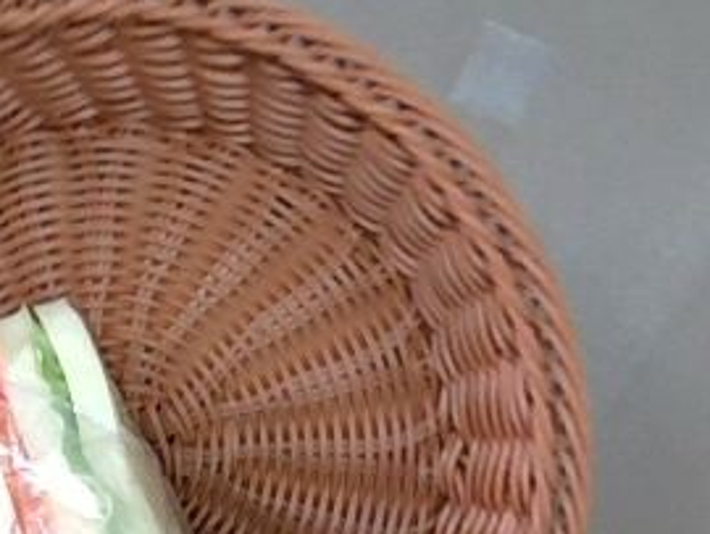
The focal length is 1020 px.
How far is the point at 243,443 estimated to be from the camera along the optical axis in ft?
1.104

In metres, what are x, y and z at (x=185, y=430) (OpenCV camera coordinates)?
(-0.057, 0.055, 0.334)

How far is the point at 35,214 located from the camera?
338 millimetres

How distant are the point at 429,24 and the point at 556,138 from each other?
0.186ft

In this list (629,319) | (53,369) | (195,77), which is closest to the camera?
(53,369)

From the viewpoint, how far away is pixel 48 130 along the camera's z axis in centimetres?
34.4

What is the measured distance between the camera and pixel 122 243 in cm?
33.8

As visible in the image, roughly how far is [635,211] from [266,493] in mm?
154

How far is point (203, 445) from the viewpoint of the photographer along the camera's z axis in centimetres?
33.6

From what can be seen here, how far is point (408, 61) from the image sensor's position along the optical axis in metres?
0.358

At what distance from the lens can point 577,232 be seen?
0.358 m

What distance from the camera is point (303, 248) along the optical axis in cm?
34.1

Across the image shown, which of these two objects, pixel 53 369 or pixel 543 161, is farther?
pixel 543 161

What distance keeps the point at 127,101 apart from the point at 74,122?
2.2cm

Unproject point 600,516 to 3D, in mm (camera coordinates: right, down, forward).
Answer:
(83, 86, 354)

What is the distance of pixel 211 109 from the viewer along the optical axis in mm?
331

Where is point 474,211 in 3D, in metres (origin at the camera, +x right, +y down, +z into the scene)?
(0.032, -0.015, 0.298)

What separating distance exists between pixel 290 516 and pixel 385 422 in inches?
1.76

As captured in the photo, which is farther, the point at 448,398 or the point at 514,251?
the point at 448,398

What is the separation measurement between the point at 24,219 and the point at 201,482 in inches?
4.22

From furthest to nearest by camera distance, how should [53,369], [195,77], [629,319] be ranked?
[629,319] → [195,77] → [53,369]

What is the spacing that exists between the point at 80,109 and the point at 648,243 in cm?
19.4

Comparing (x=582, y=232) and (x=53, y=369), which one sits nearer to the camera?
(x=53, y=369)
